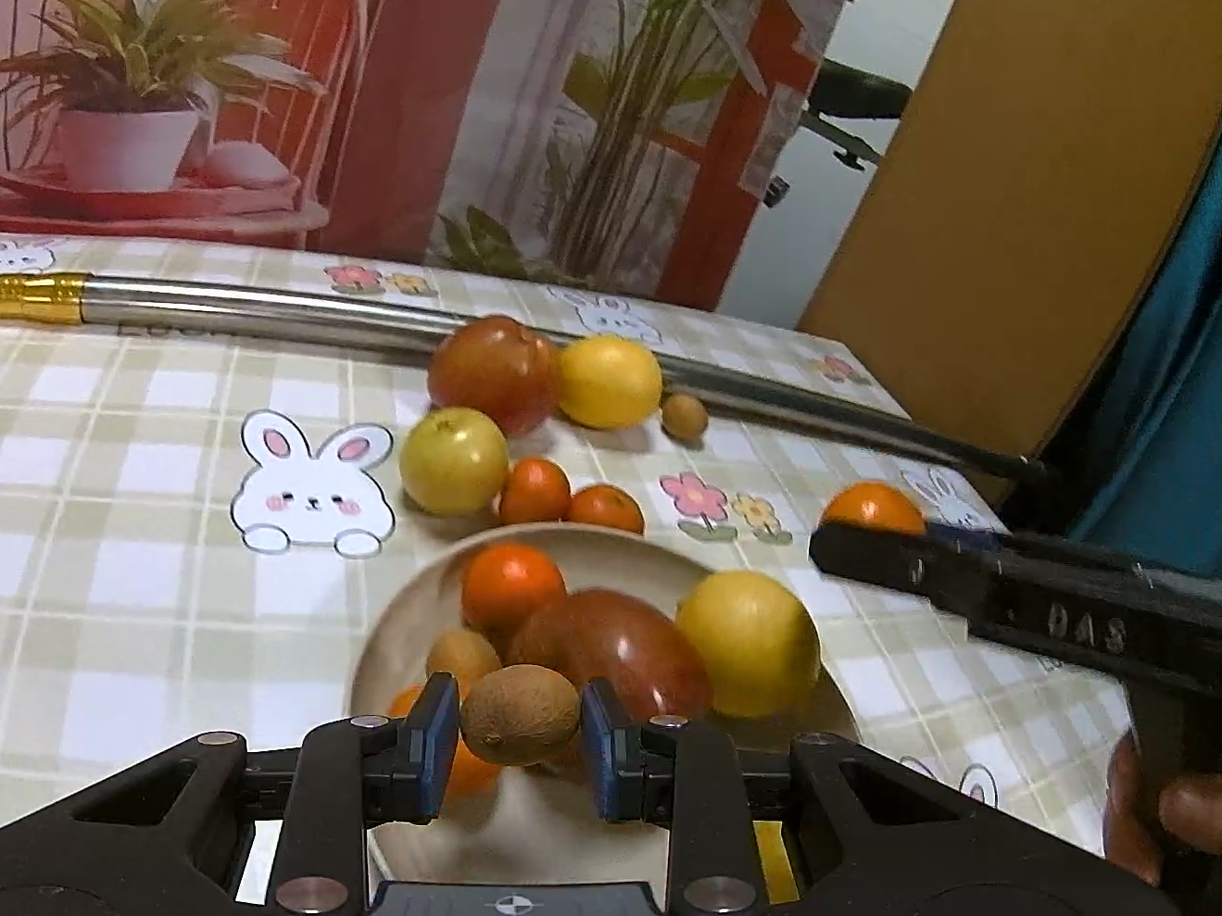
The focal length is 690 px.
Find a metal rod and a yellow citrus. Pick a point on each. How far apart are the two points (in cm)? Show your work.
Metal rod: at (361, 324), depth ≈ 37.1 cm
Yellow citrus: at (609, 374), depth ≈ 36.6 cm
Difference across the image ≈ 14.0 cm
Depth difference = 37.1 - 36.6 = 0.5 cm
Distance = √(difference across the image² + depth difference²) = √(14.0² + 0.5²) = 14.0 cm
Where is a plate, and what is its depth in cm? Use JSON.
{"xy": [531, 830], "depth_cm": 20.8}
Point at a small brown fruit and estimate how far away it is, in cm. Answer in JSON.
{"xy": [521, 712], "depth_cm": 14.4}
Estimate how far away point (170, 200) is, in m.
0.56
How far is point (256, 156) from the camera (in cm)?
56.5
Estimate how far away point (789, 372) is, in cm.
55.8
